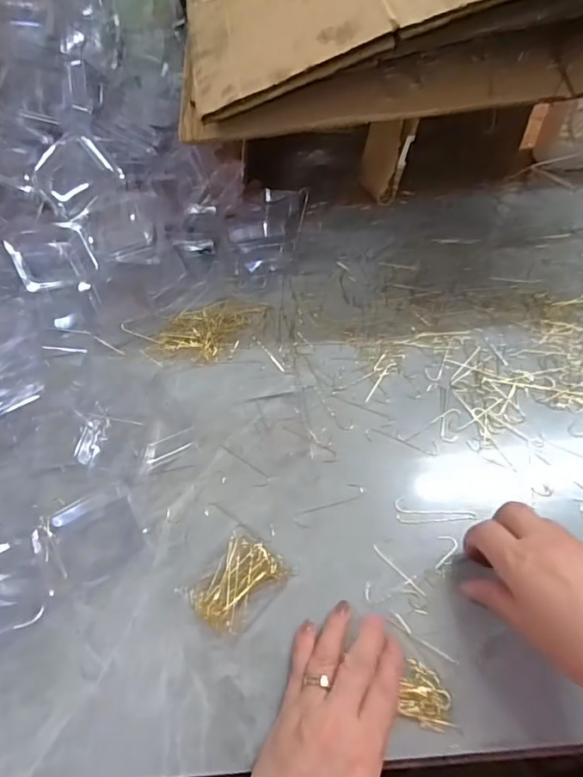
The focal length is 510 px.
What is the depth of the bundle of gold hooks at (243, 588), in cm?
38.5
